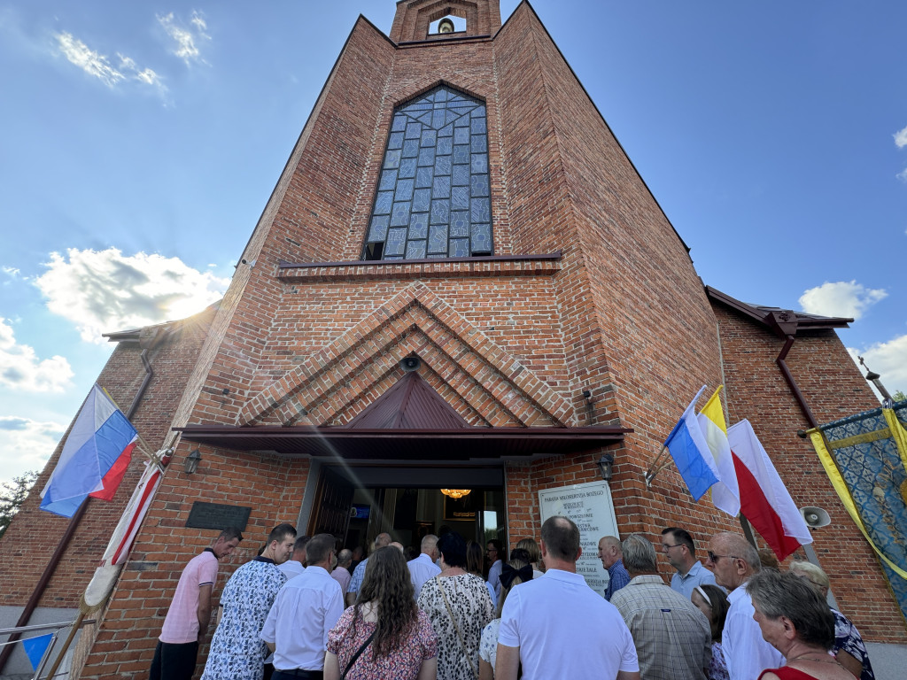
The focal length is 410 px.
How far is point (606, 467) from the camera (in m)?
4.28
